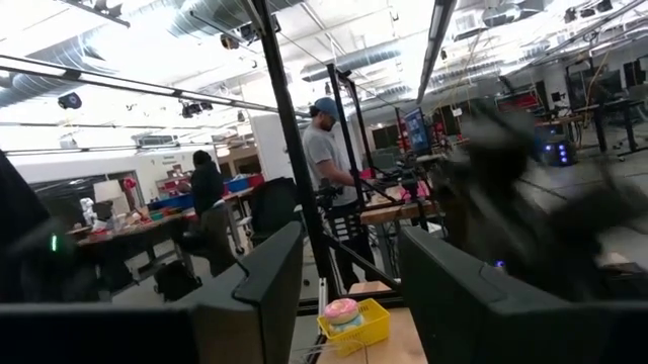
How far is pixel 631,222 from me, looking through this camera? 0.9 ft
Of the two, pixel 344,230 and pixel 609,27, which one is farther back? Pixel 609,27
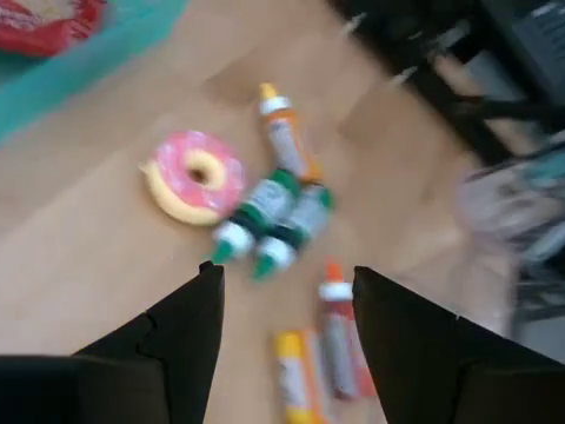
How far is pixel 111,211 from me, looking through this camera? 0.9 ft
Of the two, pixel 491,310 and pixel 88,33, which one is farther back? Pixel 491,310
